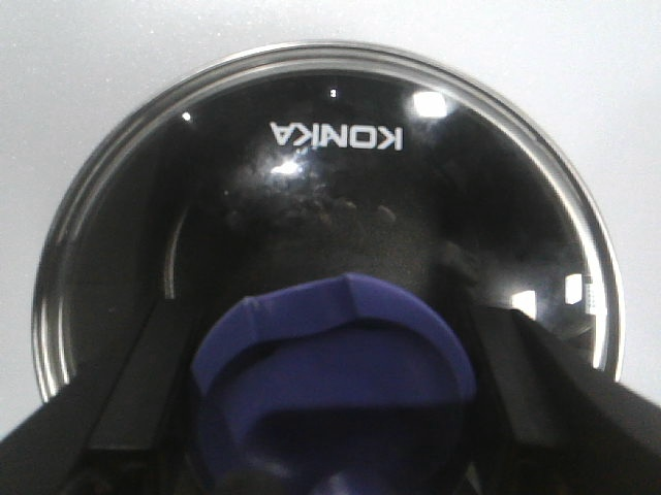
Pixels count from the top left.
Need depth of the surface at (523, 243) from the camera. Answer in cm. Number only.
14.2
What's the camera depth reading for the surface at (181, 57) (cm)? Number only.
22.7
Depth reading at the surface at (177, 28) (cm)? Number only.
22.5
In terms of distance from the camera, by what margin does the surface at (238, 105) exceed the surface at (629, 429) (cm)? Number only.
7.5
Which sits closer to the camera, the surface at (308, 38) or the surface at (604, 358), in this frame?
surface at (604, 358)
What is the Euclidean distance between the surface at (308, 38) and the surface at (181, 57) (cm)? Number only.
5.7
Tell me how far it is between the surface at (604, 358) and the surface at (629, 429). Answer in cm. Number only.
8.8
